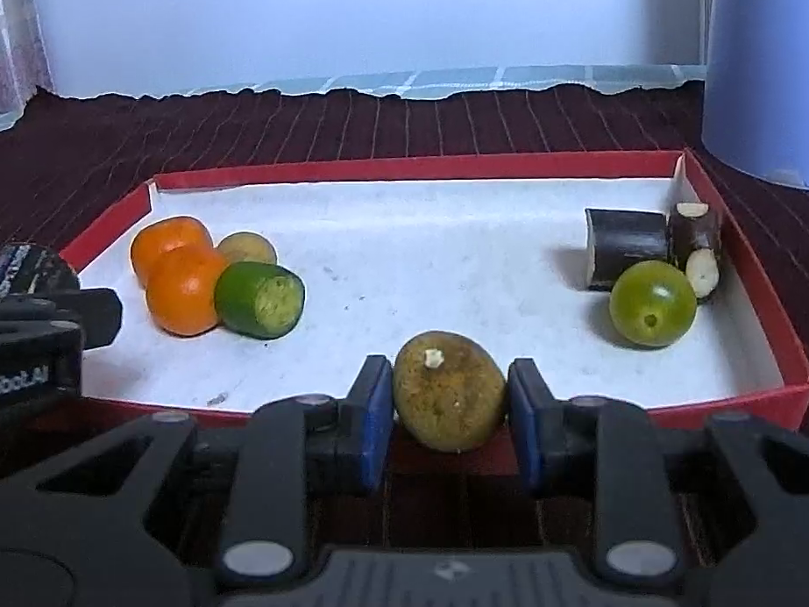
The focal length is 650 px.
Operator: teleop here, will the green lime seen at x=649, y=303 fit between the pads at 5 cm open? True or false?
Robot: true
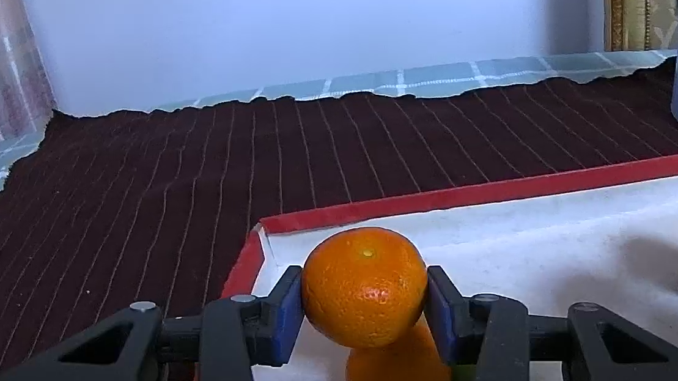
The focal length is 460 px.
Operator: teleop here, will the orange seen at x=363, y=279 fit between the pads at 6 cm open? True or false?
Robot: true
